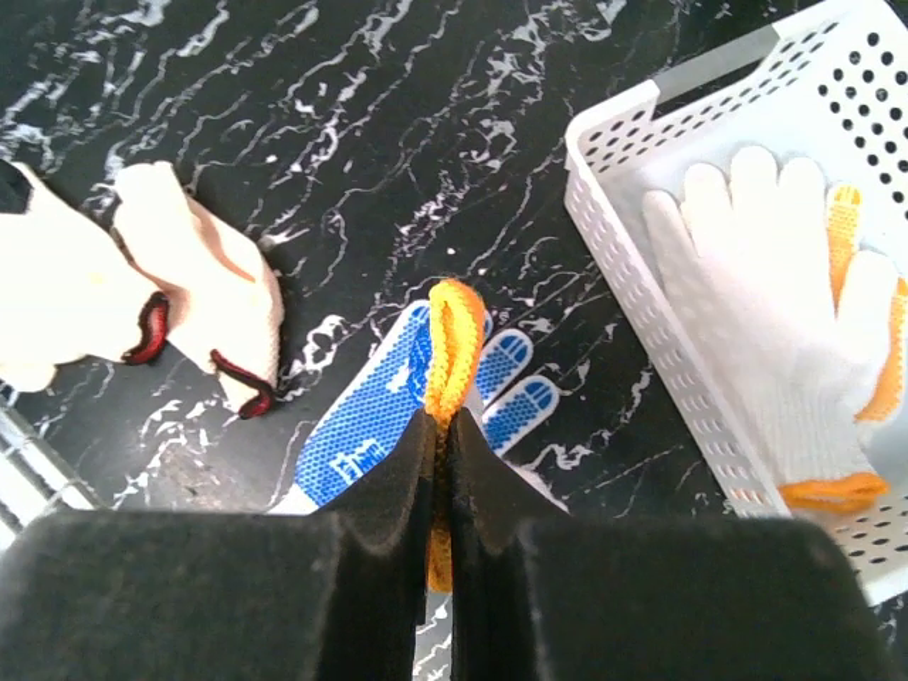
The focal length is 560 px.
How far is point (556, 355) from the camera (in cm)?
38.0
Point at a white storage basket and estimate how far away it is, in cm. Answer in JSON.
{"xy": [825, 95], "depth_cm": 37.9}
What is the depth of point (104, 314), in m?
0.378
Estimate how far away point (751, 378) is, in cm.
35.5
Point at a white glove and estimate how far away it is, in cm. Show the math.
Location: (213, 273)
Opposite edges: (171, 301), (262, 258)
Size in pixels = √((262 − 171)² + (301 − 258)²) = 101 px
Physical size ≈ 7.1 cm
Distance = focal length × physical size / size in pixels = 560 × 7.1 / 101 = 39.4 cm
